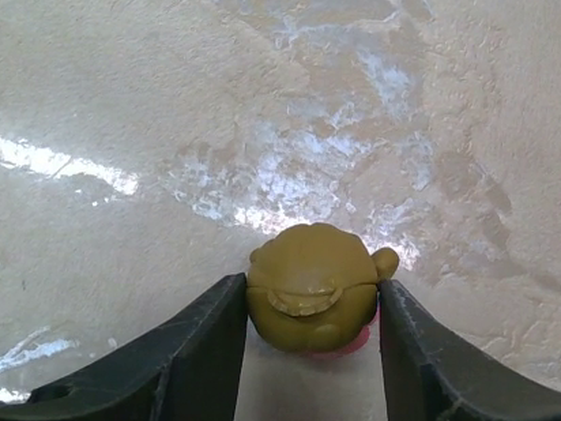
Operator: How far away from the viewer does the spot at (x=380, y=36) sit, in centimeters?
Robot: 19.7 centimeters from the camera.
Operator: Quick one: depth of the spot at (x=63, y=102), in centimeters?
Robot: The depth is 18.4 centimeters.
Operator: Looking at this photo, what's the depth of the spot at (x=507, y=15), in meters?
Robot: Around 0.204 meters.
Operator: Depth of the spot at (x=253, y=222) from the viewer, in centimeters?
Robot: Maybe 18.2 centimeters.
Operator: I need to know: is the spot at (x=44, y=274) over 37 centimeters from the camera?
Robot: No
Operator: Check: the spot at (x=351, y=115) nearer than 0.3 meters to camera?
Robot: Yes
